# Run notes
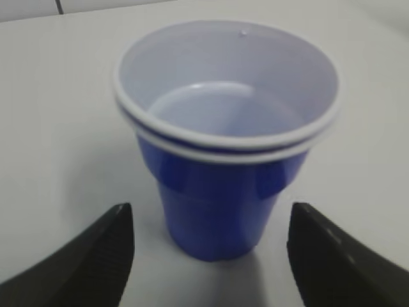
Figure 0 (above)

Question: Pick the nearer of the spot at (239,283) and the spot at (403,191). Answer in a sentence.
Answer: Comparing the spot at (239,283) with the spot at (403,191), the nearer to the camera is the spot at (239,283).

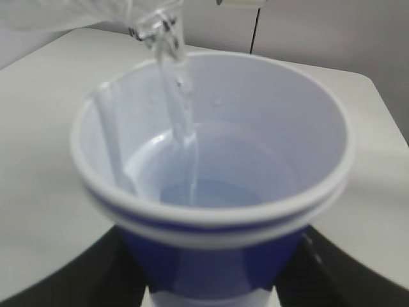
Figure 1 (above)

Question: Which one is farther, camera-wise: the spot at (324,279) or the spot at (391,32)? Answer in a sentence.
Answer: Depth comparison of the spot at (324,279) and the spot at (391,32): the farther is the spot at (391,32).

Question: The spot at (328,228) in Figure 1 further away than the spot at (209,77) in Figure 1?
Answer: Yes

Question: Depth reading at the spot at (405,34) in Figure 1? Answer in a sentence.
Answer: The spot at (405,34) in Figure 1 is at a depth of 53.7 cm.

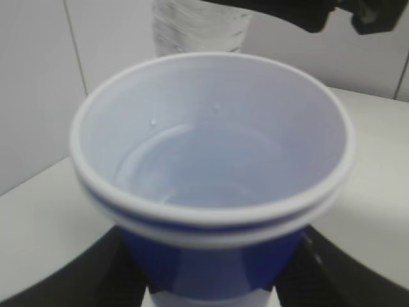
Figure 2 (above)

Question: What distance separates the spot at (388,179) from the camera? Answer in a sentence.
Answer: The estimated depth of the spot at (388,179) from the camera is 39.4 cm.

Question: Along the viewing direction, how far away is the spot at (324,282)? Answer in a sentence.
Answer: Looking through the camera, the spot at (324,282) is about 7.0 cm away.

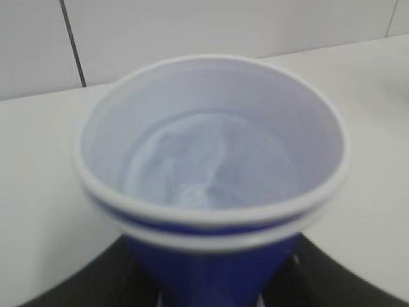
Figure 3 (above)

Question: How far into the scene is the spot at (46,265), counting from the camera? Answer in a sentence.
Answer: From the viewpoint of this photo, the spot at (46,265) is 16.5 cm away.

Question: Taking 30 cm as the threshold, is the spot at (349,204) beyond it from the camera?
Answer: No

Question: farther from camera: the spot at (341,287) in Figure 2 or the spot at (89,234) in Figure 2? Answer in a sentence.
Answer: Out of the spot at (341,287) in Figure 2 and the spot at (89,234) in Figure 2, the one further from the camera is the spot at (89,234) in Figure 2.

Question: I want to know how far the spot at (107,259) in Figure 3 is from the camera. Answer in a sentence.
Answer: The z-distance from the camera to the spot at (107,259) in Figure 3 is 8.0 cm.

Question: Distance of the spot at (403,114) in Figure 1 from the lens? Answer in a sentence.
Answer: The distance between the lens and the spot at (403,114) in Figure 1 is 61.8 cm.

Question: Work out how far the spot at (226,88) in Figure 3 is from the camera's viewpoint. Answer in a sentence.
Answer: In camera coordinates, the spot at (226,88) in Figure 3 has a depth of 12.0 cm.

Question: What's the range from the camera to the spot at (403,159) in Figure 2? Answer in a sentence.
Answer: The spot at (403,159) in Figure 2 appears at a camera distance of 43.1 cm.

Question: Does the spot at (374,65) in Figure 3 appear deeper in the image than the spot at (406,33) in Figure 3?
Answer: No

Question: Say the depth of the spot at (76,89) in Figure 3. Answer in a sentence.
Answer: From where the picture was taken, the spot at (76,89) in Figure 3 is about 32.3 cm away.

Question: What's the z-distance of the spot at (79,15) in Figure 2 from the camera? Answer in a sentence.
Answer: The depth of the spot at (79,15) in Figure 2 is 38.8 cm.

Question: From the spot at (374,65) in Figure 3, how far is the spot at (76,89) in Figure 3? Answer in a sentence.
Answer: The actual distance between the spot at (374,65) in Figure 3 and the spot at (76,89) in Figure 3 is close to 33.1 cm.

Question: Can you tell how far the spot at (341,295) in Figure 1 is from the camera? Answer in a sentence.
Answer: The distance between the lens and the spot at (341,295) in Figure 1 is 6.3 cm.

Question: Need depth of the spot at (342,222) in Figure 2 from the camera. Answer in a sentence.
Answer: The distance from the camera to the spot at (342,222) in Figure 2 is 33.0 cm.

